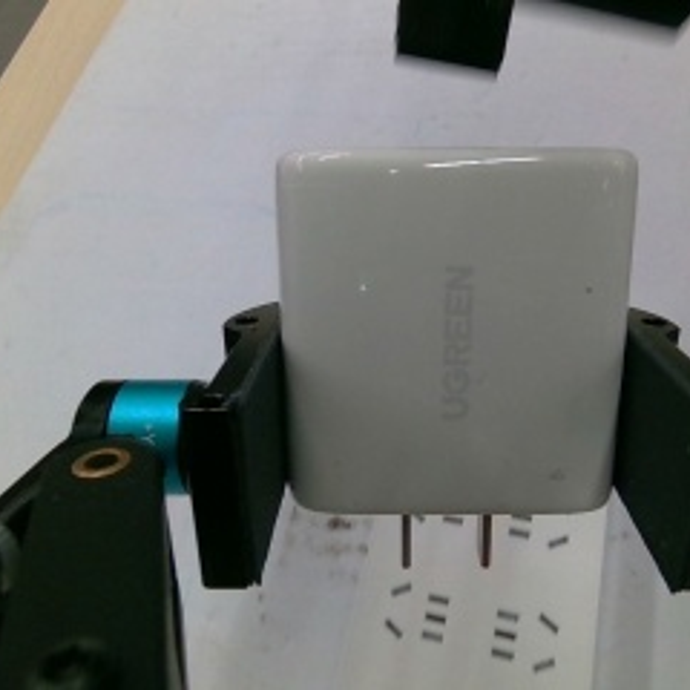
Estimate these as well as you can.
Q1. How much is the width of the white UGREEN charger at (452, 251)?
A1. ~4.7 centimetres.

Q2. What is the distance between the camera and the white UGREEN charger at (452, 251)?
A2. ~8.1 centimetres.

